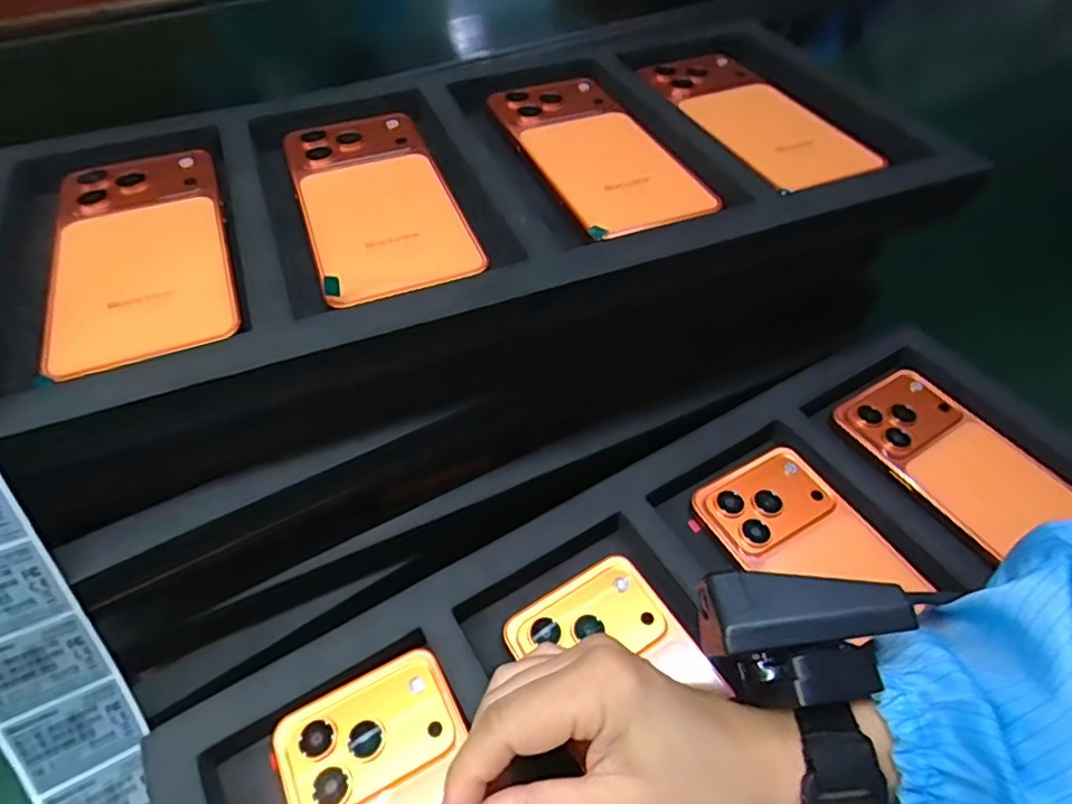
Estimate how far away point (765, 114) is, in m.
0.368
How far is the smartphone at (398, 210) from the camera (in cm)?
32.2
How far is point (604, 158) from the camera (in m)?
0.347
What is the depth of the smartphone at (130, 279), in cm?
29.4
